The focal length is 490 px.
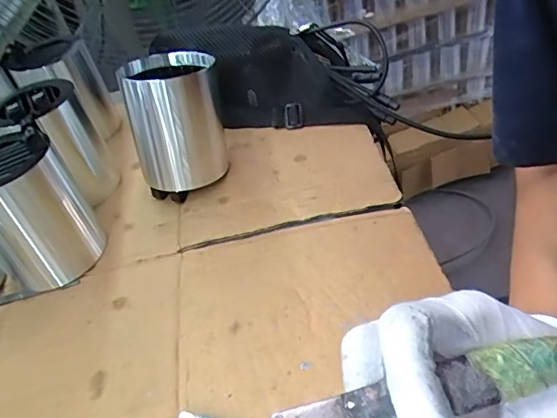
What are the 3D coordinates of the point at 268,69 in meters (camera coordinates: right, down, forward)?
(-0.012, -0.159, 0.560)

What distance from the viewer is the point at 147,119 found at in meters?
0.47

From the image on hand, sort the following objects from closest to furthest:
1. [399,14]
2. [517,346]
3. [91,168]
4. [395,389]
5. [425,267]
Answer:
[395,389], [517,346], [425,267], [91,168], [399,14]

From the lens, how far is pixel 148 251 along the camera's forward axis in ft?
1.48

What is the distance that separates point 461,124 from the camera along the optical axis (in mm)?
1782

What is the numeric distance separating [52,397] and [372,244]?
0.27 m

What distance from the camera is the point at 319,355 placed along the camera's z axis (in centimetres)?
33.6

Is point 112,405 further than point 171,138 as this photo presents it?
No

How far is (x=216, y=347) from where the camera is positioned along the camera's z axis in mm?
356

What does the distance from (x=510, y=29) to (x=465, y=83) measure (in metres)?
1.54

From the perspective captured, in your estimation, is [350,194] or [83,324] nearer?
[83,324]

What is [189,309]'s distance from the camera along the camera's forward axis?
1.277 ft

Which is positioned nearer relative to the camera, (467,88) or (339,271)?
(339,271)

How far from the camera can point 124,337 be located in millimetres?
382

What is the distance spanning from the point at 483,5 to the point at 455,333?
1666mm

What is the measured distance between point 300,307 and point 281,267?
46 mm

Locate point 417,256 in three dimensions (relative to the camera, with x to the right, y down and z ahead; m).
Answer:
(0.110, 0.038, 0.393)

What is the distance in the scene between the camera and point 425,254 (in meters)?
0.39

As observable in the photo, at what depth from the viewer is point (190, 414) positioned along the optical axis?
31.2cm

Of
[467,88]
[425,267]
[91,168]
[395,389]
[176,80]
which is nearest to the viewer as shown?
[395,389]

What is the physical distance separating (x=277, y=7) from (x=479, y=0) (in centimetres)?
64.9

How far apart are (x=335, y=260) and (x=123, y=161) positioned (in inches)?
11.57

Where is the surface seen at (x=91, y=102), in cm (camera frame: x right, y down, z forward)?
(-23.2, -13.1, 60.9)
